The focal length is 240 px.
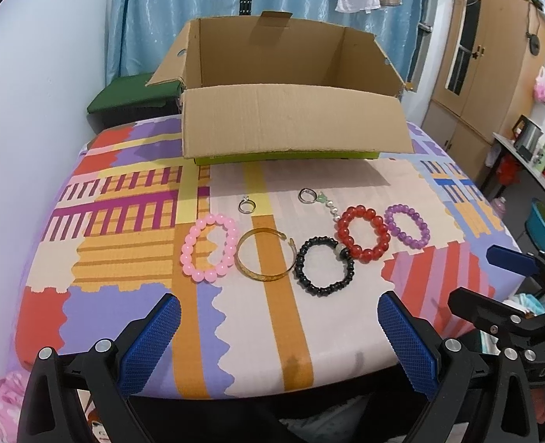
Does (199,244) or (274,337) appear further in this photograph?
(199,244)

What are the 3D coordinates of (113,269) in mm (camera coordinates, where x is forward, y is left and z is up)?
(215, 173, -50)

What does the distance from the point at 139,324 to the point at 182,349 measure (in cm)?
11.9

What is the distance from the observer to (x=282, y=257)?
0.796 ft

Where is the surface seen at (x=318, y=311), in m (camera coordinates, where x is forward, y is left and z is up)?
(0.206, -0.041, -0.082)

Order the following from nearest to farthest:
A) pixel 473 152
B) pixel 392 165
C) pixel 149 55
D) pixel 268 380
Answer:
pixel 268 380, pixel 392 165, pixel 149 55, pixel 473 152

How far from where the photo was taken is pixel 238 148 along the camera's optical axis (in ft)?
0.823

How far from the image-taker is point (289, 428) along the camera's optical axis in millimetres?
276

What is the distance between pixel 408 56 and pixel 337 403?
1.872 m

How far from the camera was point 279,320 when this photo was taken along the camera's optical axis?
0.199 metres

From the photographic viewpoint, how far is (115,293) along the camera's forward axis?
0.198m

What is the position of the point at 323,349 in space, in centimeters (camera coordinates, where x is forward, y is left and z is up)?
(18.2, -4.3, -10.9)

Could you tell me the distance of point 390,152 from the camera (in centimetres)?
28.4

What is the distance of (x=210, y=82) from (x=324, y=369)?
1.728 feet

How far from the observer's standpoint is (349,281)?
22.3 cm

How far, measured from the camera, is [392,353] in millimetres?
184

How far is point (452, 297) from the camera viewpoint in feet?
0.369

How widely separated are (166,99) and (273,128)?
0.887m

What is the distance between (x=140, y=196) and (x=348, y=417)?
47.9 cm

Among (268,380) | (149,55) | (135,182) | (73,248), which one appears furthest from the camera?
(149,55)

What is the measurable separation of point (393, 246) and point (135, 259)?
29.4cm

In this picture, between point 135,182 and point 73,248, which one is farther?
point 135,182
